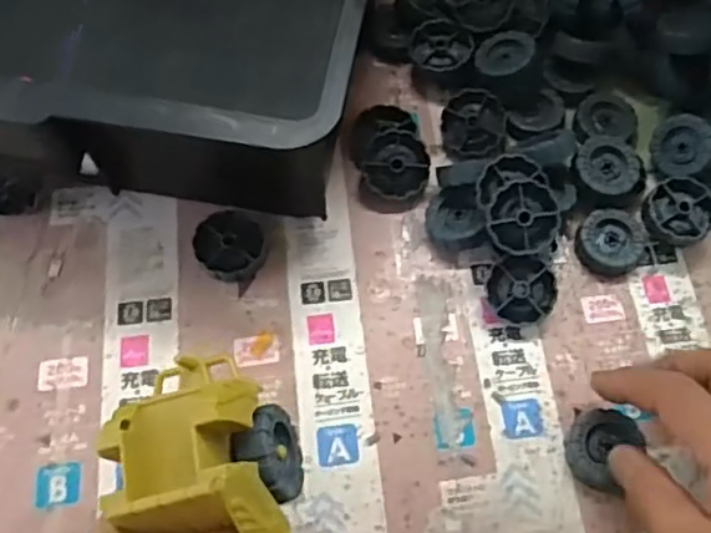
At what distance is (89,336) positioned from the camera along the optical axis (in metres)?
0.398

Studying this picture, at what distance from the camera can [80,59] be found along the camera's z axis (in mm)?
473

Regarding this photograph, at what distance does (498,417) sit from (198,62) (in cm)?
29.2

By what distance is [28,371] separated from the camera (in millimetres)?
389

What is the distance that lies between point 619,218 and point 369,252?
14.6 centimetres

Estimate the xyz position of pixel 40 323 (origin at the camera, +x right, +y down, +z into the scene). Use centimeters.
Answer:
(-16.0, 2.9, 40.0)

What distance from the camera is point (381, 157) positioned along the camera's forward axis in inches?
16.57

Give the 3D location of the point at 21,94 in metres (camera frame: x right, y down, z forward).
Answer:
(-0.143, -0.075, 0.336)

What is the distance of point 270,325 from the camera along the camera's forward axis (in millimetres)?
399

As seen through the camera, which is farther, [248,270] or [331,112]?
[248,270]

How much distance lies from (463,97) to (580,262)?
0.120 metres

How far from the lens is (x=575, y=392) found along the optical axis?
0.377m

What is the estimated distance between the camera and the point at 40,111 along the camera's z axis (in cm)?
33.3

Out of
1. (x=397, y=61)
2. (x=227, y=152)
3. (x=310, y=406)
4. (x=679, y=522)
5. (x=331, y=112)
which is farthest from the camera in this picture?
(x=397, y=61)

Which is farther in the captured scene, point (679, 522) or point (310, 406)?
point (310, 406)

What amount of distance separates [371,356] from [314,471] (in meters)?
0.065

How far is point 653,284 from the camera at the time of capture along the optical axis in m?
0.403

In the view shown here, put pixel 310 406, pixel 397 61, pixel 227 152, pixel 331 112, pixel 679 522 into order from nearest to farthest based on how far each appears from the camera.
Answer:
pixel 679 522 → pixel 331 112 → pixel 310 406 → pixel 227 152 → pixel 397 61

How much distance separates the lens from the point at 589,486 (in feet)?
1.167

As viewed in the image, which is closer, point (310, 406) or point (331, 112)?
point (331, 112)

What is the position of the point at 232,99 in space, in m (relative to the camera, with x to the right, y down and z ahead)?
(-0.076, -0.105, 0.470)

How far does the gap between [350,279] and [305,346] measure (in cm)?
4.5

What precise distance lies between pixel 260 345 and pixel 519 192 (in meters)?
0.157
